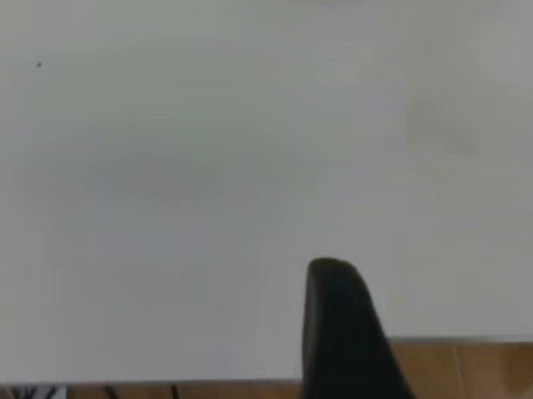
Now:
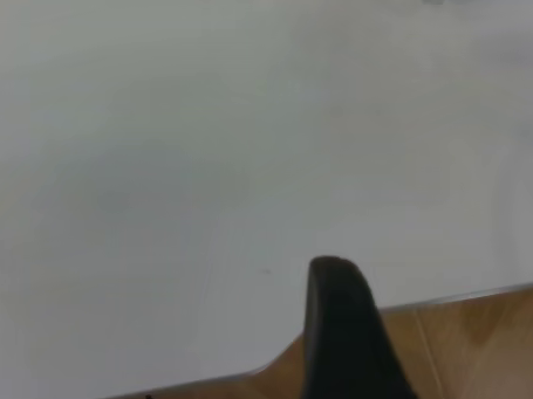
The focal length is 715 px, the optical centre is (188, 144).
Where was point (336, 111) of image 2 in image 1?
[421, 134]
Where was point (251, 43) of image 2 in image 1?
[343, 53]
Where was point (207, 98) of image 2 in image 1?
[291, 102]
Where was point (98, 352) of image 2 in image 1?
[151, 334]
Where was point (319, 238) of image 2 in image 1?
[385, 258]
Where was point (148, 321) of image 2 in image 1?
[203, 311]
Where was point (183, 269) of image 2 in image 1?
[244, 267]
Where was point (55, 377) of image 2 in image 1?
[106, 350]
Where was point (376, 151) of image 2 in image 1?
[457, 180]
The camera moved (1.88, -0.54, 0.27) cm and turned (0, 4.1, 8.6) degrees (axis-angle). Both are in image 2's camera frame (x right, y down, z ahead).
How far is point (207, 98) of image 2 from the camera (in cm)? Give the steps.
Same point in image 1: (291, 102)
Lens distortion: small
Without the rotation = (291, 102) rotated by (0, -4.1, -8.6) degrees = (232, 91)
Parallax in x = 232 - 207 = 25 px
Pixels from centre = 232 - 188 = 44 px
Depth = (focal length × move right - pixels from centre × move ahead) / parallax = (715 × 1.88 - 44 × 0.27) / 25 = (1344.2 - 11.88) / 25 = 1332.32 / 25 = 53.3 cm
